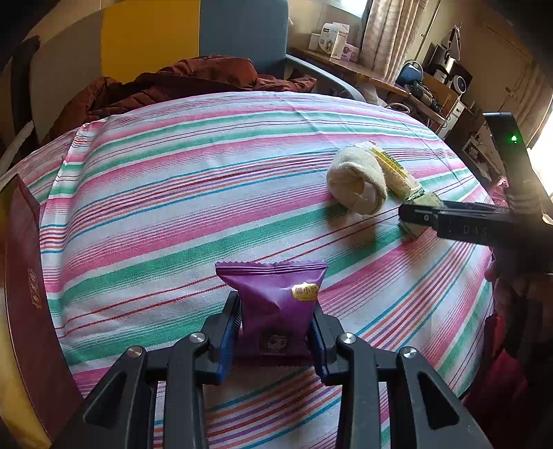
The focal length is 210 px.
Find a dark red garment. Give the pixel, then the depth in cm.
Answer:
(180, 83), 30.9 cm

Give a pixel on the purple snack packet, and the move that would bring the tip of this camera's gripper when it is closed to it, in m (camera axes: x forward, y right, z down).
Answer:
[275, 304], offset (-0.043, 0.002, -0.008)

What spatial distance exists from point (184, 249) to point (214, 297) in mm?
41

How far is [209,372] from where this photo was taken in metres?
0.061

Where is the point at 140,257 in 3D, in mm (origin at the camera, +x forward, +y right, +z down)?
(127, -91, 11)

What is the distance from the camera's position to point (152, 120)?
0.729 ft

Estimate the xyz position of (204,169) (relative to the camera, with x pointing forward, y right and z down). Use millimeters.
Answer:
(183, -62, -66)

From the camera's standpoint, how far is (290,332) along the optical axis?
0.090 m

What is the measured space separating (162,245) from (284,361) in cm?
10.9

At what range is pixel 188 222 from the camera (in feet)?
0.491

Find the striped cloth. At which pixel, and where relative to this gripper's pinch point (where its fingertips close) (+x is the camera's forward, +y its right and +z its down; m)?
[194,193], offset (0.035, -0.064, -0.074)

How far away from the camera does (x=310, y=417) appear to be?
91mm

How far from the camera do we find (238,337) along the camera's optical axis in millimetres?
95

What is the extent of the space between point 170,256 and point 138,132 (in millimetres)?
191

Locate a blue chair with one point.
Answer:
(245, 35)

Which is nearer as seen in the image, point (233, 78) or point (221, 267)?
point (221, 267)

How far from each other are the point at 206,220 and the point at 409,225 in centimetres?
19.1

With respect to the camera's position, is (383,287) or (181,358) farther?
(383,287)

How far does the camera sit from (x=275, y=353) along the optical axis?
0.305 feet

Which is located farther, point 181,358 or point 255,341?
point 255,341

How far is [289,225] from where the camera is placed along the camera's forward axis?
16.6 centimetres
